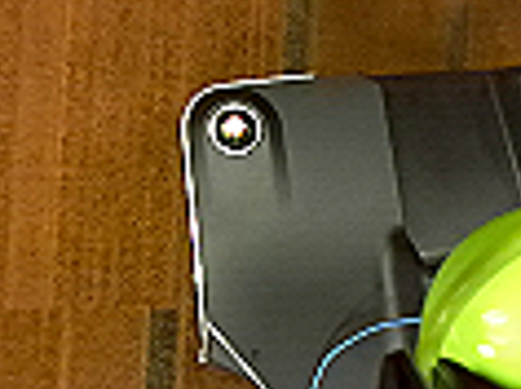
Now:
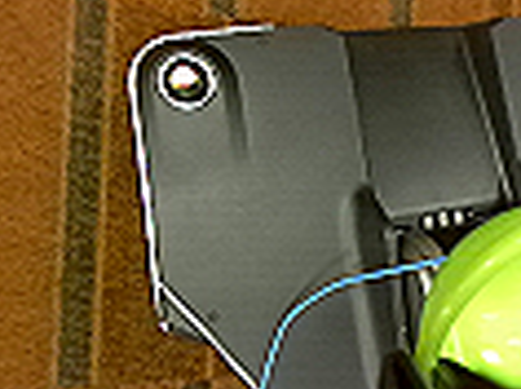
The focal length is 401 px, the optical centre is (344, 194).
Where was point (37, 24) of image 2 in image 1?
[78, 57]
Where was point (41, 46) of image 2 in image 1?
[82, 78]
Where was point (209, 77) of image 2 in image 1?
[257, 124]
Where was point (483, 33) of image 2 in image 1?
[512, 78]
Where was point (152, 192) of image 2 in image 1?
[200, 234]
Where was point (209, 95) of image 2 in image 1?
[257, 140]
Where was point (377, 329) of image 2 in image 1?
hidden
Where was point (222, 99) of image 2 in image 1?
[268, 144]
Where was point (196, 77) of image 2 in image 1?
[245, 125]
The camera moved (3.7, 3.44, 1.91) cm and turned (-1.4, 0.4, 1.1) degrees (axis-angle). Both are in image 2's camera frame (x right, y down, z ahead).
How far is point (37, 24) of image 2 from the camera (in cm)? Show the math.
Same point in image 1: (78, 57)
Lens distortion: small
Corrected for the turn = (78, 57) rotated by (1.4, -0.4, -1.1) degrees = (69, 51)
Disparity in x = 69 - 37 = 32 px
Pixels from centre = 69 - 344 = -275 px
Depth = (focal length · move right - pixels from centre · move ahead) / disparity = (401 · 3.7 - (-275) · 1.91) / 32 = (1483.7 - (-525.25)) / 32 = 2008.95 / 32 = 62.8 cm
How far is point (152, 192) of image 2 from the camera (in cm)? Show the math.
Same point in image 1: (200, 234)
Lens distortion: small
Corrected for the turn = (200, 234) rotated by (1.4, -0.4, -1.1) degrees = (198, 227)
Disparity in x = 198 - 152 = 46 px
Pixels from centre = 198 - 344 = -146 px
Depth = (focal length · move right - pixels from centre · move ahead) / disparity = (401 · 3.7 - (-146) · 1.91) / 46 = (1483.7 - (-278.86)) / 46 = 1762.56 / 46 = 38.3 cm
